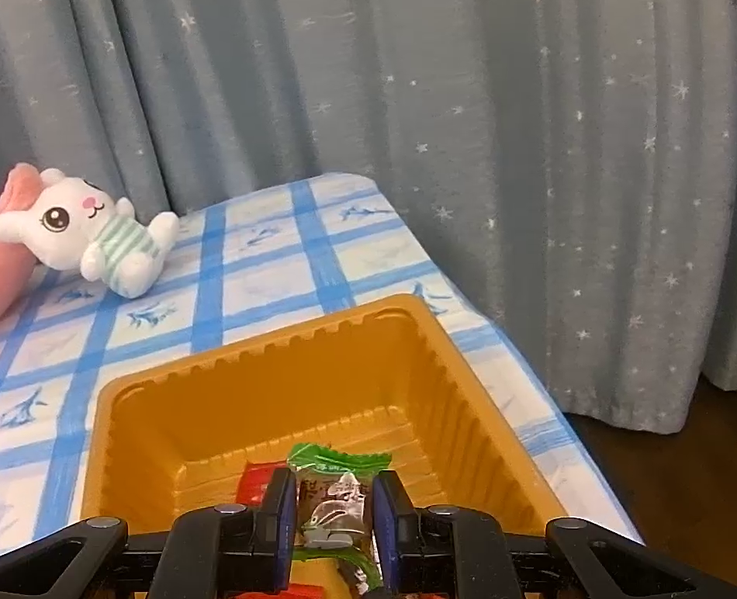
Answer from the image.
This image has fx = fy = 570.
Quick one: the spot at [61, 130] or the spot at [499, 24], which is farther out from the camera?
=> the spot at [499, 24]
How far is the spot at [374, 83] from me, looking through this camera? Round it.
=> roughly 81 cm
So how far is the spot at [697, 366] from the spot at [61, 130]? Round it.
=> roughly 124 cm
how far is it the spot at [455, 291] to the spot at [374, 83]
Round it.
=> roughly 45 cm
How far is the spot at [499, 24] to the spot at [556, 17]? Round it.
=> roughly 12 cm
